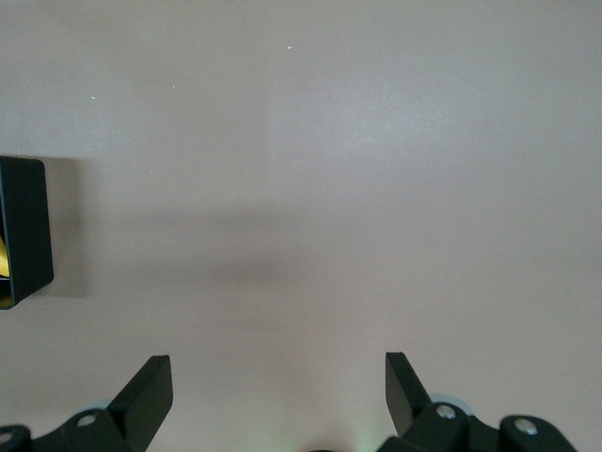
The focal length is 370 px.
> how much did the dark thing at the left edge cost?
the photo doesn't show a price, so i can't tell.
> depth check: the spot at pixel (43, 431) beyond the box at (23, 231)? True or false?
True.
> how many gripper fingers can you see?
two
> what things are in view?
a dark open box with something yellow inside it, and two black gripper fingers, over a plain pale grey surface.
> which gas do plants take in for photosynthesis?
carbon dioxide
